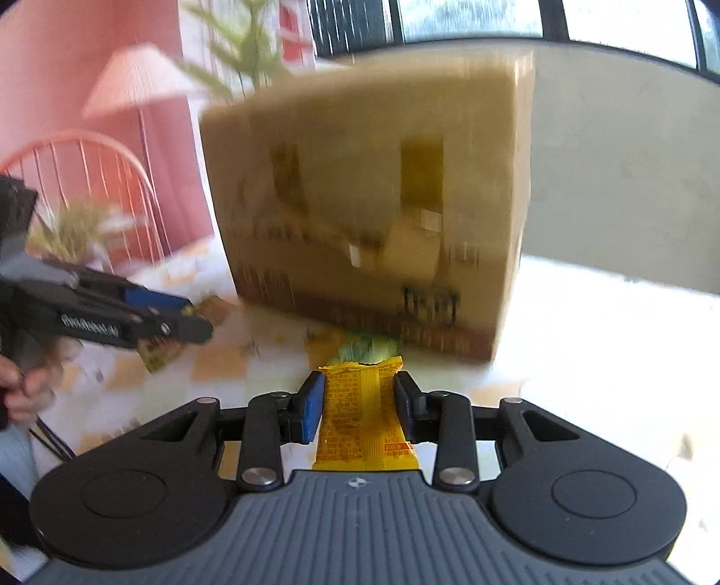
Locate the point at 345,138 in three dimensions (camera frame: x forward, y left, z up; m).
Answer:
(0.197, 0.009, 0.102)

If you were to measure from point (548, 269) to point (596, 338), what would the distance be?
0.15 m

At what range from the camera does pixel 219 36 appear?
1.620ft

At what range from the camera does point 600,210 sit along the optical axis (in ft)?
3.50

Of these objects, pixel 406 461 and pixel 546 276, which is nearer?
pixel 406 461

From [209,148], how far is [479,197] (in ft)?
0.78

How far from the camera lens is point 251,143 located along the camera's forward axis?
23.4 cm

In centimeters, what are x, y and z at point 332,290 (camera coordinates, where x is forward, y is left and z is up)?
(27.4, 2.2, 0.7)

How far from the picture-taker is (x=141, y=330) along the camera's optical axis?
15.9 centimetres

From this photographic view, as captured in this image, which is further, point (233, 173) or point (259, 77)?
point (259, 77)

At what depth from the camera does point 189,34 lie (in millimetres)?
441

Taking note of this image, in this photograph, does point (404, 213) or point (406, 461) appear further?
point (404, 213)

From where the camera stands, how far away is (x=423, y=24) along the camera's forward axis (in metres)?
1.14

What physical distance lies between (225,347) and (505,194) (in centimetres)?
28.0

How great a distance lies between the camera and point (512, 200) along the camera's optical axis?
169mm

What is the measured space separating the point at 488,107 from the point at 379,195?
0.294ft

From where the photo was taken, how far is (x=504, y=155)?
0.16 metres

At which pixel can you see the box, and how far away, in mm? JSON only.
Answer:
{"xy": [369, 202], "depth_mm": 214}

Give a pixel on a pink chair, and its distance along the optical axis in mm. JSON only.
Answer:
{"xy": [89, 180], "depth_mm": 405}

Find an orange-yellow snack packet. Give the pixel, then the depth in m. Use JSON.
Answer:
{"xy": [364, 414], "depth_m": 0.126}
